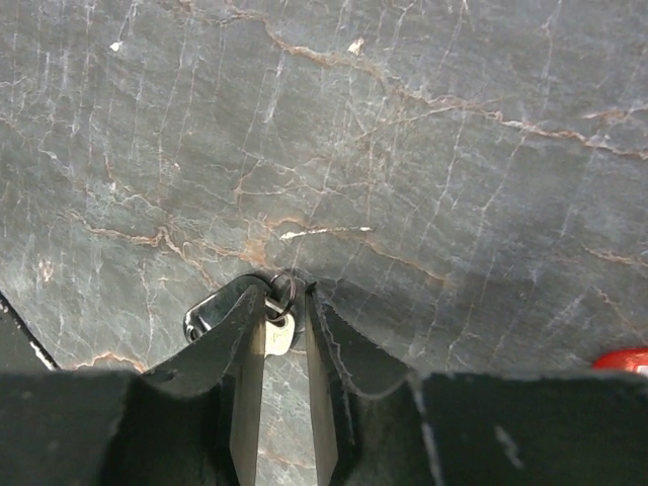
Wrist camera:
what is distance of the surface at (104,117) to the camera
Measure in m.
0.182 meters.
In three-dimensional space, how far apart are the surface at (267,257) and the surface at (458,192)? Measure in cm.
6.9 centimeters.
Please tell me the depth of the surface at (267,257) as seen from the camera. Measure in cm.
15.9 centimeters.
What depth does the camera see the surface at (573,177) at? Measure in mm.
118 millimeters.
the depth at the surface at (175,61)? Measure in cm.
16.3 centimeters.
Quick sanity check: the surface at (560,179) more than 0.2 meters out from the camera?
Nope.
